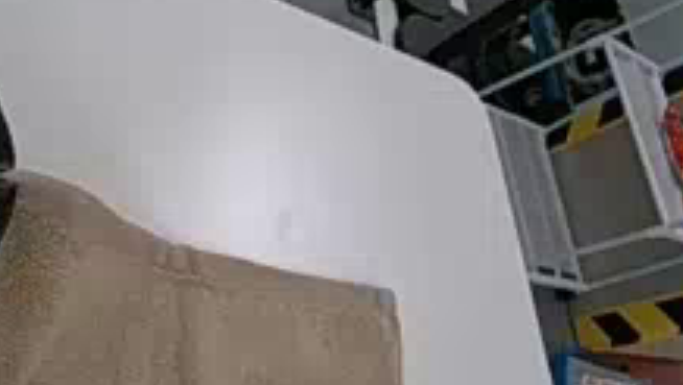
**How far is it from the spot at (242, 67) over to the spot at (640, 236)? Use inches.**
58.7 inches

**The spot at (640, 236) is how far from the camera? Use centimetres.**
169.1 centimetres

